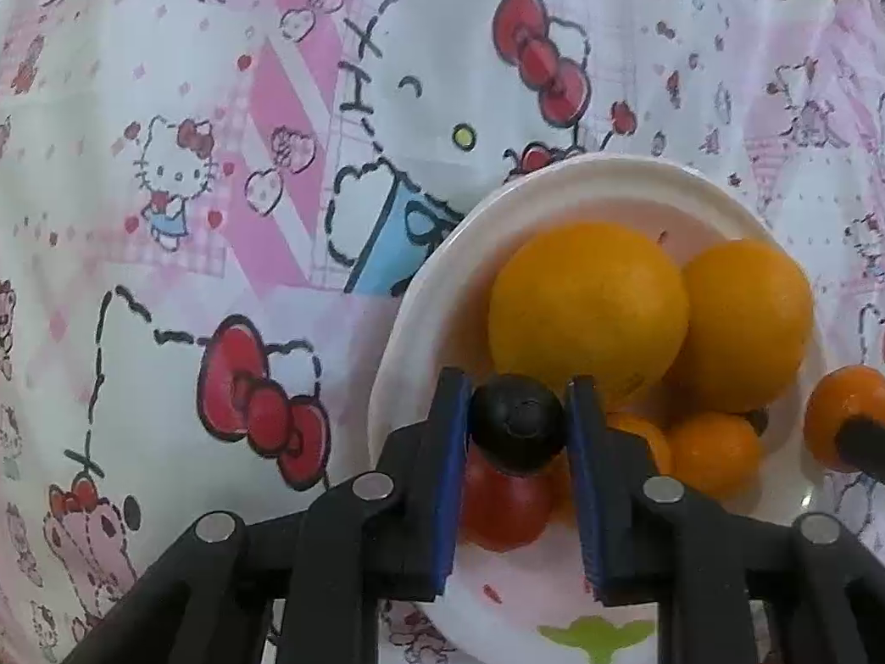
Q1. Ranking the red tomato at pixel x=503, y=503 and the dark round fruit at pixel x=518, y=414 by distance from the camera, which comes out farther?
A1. the red tomato

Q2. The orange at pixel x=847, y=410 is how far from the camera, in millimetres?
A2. 157 millimetres

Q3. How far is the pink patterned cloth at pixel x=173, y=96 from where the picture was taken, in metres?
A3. 0.120 metres

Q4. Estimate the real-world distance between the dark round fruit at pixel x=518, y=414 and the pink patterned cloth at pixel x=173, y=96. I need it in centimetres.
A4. 12.5 centimetres

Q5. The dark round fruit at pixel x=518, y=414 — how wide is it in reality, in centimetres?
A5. 2.2 centimetres

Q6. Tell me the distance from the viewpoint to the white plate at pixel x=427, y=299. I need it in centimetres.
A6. 14.6 centimetres

